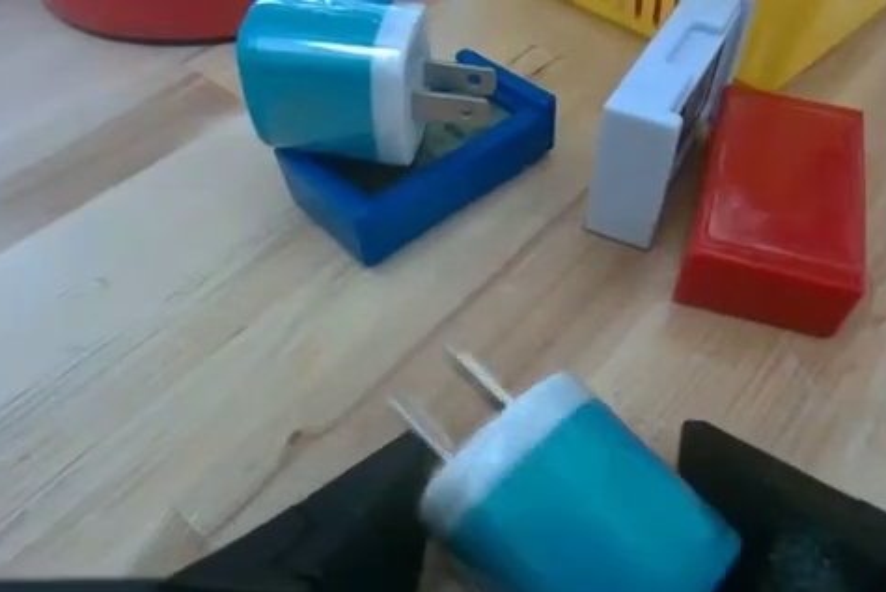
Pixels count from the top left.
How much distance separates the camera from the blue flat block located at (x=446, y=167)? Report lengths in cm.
Roughly 14 centimeters
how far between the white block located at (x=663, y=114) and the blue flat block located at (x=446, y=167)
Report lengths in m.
Roughly 0.05 meters
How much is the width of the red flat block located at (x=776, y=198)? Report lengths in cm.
Roughly 3 centimeters
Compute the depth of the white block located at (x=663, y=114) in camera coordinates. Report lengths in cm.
Roughly 12 centimeters
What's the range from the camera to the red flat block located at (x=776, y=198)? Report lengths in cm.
Roughly 13 centimeters
